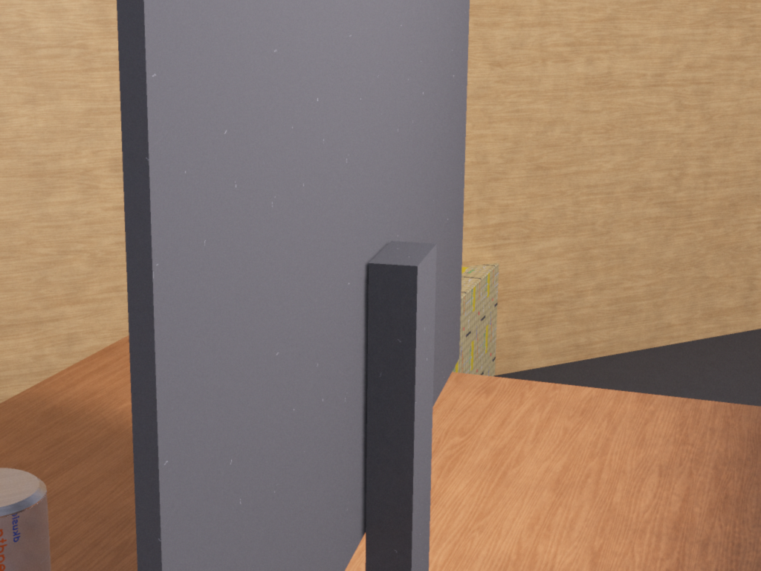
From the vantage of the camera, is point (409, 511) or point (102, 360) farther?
point (102, 360)

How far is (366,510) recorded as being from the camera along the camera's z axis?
676mm

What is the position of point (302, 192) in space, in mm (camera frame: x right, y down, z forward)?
(-32, -38, 513)

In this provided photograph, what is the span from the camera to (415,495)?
0.67 m

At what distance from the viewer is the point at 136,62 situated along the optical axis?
350mm

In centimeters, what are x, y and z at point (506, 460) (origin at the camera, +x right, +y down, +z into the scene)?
(11.2, 15.6, 112.8)

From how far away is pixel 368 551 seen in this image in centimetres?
67.4

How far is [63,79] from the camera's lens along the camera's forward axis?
3104 millimetres

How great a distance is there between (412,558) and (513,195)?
3243 millimetres

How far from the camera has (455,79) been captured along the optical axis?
879 millimetres

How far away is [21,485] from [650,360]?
11.636 feet

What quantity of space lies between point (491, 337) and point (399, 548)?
3.23 metres

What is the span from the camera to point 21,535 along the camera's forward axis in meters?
0.76

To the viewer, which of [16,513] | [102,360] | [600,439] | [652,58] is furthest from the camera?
[652,58]

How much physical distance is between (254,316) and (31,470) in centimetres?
69.8

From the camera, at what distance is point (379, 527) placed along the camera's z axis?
2.195ft

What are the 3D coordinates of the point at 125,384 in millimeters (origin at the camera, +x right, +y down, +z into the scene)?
(-265, 103, 1321)

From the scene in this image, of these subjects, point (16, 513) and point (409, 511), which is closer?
point (409, 511)

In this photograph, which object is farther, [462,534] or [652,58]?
[652,58]

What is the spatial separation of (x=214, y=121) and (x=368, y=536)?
1.074 feet

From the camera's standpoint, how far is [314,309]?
1.785 ft

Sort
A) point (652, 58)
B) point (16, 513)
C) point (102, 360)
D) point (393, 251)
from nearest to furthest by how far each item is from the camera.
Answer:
point (393, 251) → point (16, 513) → point (102, 360) → point (652, 58)

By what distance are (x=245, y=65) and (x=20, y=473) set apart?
0.46m
